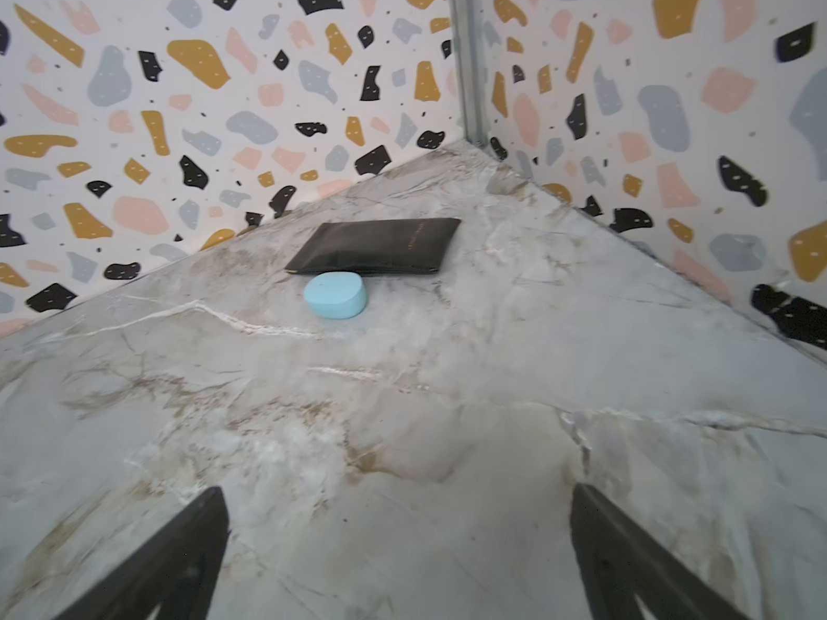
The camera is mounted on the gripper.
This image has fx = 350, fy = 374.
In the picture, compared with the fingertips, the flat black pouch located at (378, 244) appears higher.
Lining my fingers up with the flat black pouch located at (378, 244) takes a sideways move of 25 mm to the left.
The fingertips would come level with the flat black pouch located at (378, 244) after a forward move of 278 mm.
